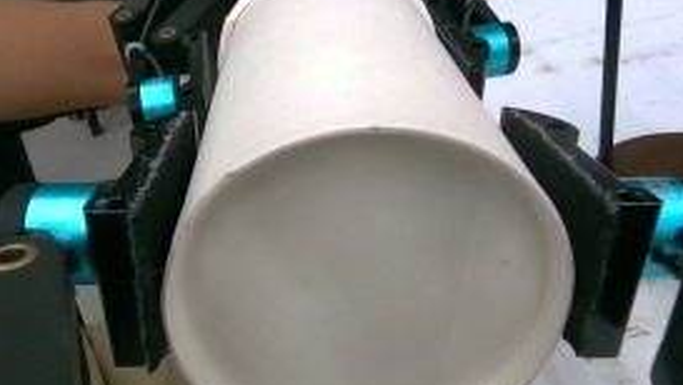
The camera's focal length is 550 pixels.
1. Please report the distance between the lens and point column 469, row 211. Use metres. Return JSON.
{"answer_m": 0.069}
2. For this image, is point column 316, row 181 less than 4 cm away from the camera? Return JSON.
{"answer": false}
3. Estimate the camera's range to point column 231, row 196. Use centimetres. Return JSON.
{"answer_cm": 6.6}
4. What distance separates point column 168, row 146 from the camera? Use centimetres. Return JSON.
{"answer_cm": 8.5}
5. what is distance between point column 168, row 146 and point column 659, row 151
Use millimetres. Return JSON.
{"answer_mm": 294}
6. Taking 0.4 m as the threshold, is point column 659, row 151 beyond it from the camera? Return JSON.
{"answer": false}
